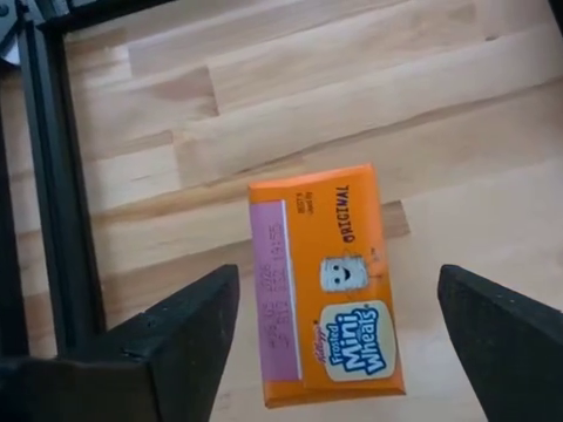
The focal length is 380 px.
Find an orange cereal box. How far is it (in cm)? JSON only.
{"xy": [326, 292], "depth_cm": 11.5}
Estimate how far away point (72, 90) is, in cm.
27.1
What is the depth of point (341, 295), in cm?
11.4
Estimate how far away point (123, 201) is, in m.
0.254
